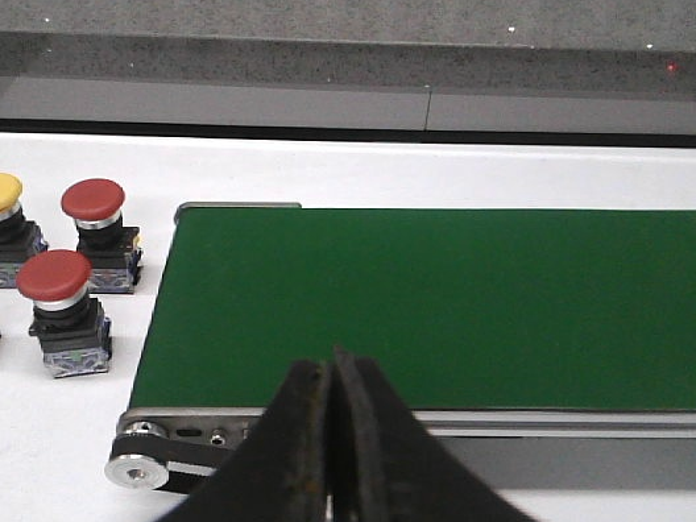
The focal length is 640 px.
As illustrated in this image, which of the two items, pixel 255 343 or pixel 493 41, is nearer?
pixel 255 343

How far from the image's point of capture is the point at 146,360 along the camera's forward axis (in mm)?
317

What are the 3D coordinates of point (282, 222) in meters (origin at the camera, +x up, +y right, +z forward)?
(0.024, -0.041, 0.399)

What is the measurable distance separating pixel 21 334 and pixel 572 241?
34.9 centimetres

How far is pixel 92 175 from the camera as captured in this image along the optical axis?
542mm

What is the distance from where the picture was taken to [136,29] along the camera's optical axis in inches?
20.84

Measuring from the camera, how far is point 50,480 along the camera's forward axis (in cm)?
34.0

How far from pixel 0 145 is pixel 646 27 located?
570 mm

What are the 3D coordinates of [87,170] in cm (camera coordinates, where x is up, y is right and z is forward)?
(7.7, -22.2, 54.6)

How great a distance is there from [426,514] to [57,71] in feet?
1.89

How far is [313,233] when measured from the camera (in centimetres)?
39.3

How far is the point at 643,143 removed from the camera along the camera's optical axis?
1.977ft

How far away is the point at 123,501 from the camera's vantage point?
33.4cm

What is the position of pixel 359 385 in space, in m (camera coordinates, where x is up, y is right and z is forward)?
(-0.020, 0.002, 0.105)

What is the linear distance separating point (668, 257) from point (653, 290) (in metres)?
0.03

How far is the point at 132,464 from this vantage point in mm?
279

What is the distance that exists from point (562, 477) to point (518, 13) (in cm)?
40.1

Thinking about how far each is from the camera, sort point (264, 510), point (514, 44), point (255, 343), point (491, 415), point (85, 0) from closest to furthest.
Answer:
point (264, 510), point (491, 415), point (255, 343), point (514, 44), point (85, 0)

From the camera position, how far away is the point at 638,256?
1.266 feet

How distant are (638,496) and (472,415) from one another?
11.6cm

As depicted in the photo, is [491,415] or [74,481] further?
[74,481]

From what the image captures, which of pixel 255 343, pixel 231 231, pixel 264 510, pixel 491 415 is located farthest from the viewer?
pixel 231 231
